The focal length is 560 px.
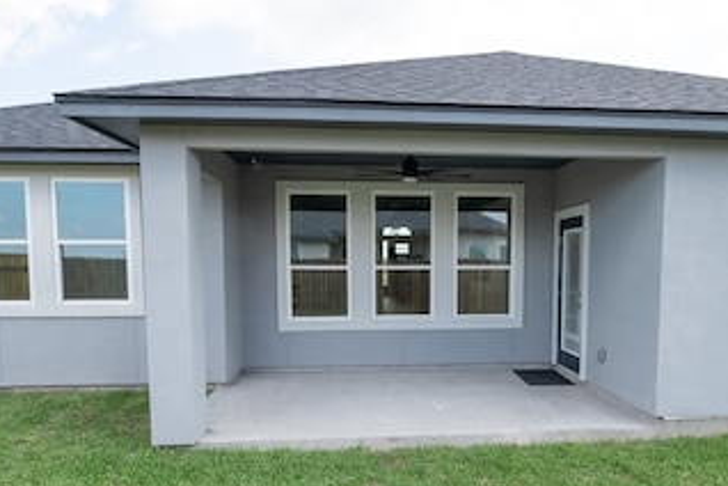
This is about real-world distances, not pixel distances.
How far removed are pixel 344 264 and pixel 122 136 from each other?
338cm

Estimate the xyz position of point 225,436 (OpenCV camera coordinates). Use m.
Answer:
(-1.25, 1.80, 5.15)

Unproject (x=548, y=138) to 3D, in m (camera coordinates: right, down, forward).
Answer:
(1.73, -0.94, 5.17)

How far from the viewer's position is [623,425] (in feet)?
16.9

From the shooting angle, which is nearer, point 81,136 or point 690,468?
point 690,468

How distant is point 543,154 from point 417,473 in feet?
10.2

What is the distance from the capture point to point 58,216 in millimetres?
7474

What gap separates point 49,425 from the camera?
5.95 metres

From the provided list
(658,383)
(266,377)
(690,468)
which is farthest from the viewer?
(266,377)

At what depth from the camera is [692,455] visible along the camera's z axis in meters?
4.57

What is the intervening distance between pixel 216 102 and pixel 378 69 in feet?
7.60

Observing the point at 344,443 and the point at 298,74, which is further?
the point at 298,74

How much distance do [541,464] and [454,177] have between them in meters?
4.48

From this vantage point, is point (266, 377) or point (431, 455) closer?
point (431, 455)

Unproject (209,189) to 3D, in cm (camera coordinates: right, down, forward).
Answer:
(-175, -58, 685)

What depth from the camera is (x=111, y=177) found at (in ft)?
24.6

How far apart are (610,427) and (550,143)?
2.78 meters

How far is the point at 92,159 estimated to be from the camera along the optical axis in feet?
23.9

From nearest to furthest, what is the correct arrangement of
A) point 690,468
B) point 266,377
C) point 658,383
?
1. point 690,468
2. point 658,383
3. point 266,377

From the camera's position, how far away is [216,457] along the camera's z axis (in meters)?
4.80

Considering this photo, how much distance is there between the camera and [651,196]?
5.41 m

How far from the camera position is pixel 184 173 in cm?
501

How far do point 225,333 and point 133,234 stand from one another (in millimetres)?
1725
